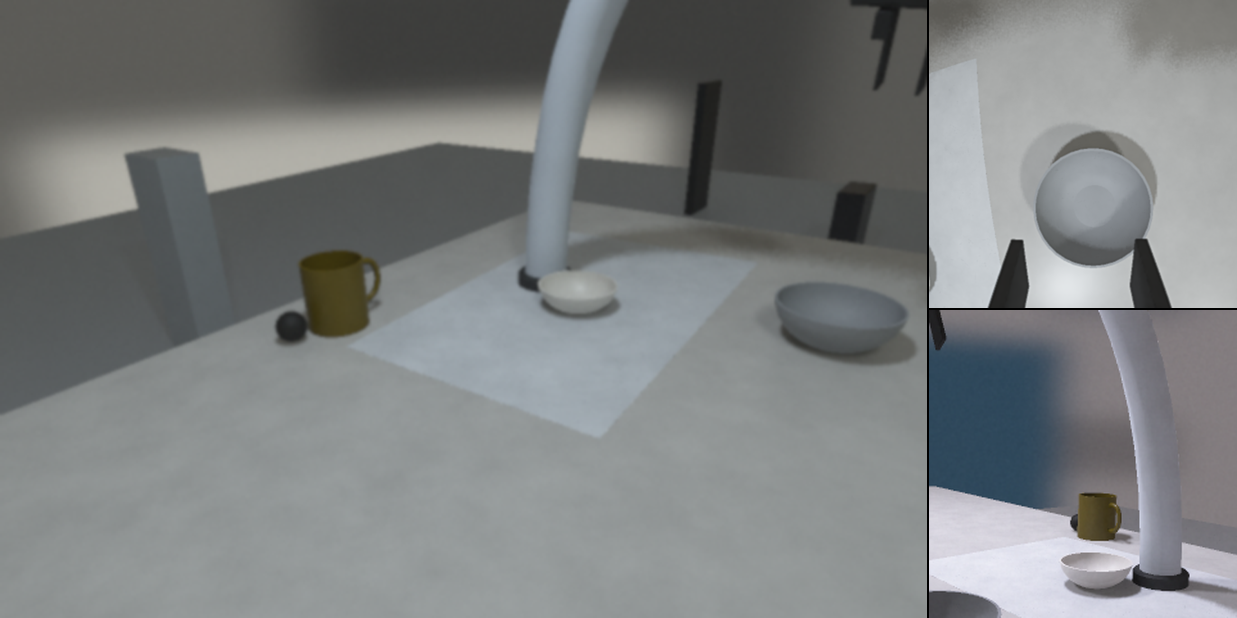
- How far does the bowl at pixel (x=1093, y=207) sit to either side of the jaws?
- Right by 19 mm
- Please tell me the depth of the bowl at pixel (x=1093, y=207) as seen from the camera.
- ~394 mm
